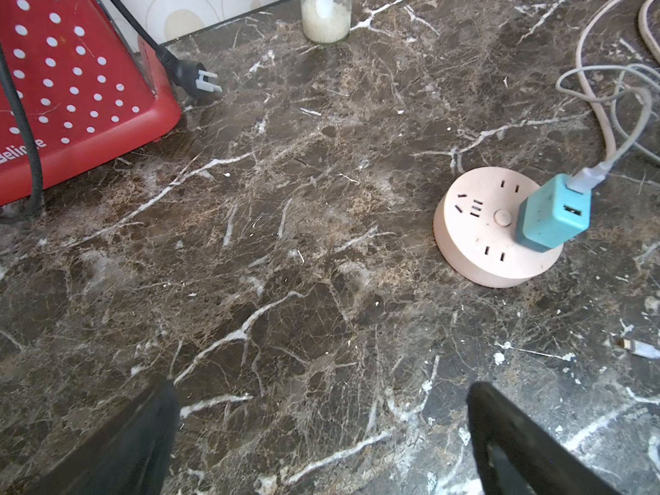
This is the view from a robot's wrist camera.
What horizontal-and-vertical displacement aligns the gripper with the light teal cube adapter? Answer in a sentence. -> In the plane perpendicular to the gripper's axis, the tool must move to align with the light teal cube adapter by 166 mm right and 4 mm up.
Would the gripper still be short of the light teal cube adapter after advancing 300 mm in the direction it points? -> No
